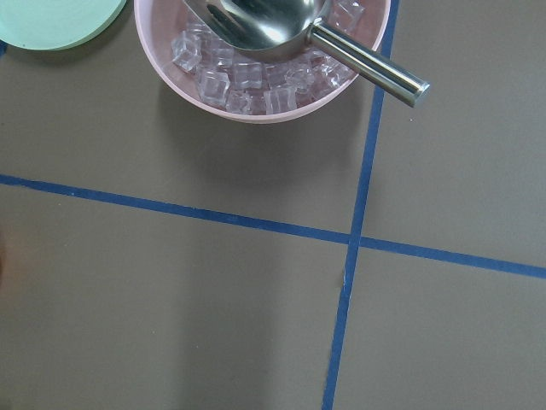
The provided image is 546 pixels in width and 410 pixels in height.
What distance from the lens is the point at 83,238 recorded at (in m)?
0.40

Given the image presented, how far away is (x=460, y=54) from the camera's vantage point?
15.27 inches

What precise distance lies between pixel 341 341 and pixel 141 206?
0.24m

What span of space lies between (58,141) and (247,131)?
0.20 metres

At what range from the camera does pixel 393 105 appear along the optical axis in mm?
389

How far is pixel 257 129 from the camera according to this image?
39.7 cm

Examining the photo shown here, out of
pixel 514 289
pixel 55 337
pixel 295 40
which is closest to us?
pixel 295 40

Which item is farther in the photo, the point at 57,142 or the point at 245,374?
the point at 57,142

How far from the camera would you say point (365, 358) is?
1.228 ft

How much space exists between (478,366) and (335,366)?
132mm

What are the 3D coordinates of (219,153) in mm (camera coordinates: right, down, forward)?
(-55, -51, 398)

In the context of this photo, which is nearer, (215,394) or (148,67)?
(215,394)

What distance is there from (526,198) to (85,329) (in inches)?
17.68

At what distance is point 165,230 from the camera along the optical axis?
1.300ft

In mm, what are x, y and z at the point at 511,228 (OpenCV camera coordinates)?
(225, 23, 374)

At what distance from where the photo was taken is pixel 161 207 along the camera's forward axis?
0.40 m

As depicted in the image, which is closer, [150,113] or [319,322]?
[319,322]

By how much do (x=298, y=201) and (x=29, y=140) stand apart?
11.37 inches

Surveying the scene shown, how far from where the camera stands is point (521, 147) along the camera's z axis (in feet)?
1.24

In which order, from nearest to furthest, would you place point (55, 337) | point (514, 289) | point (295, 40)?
point (295, 40)
point (514, 289)
point (55, 337)

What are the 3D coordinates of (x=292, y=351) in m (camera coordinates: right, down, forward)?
(0.017, 0.142, 0.380)

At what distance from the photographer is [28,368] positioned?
0.40 metres

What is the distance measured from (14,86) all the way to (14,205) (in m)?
0.13
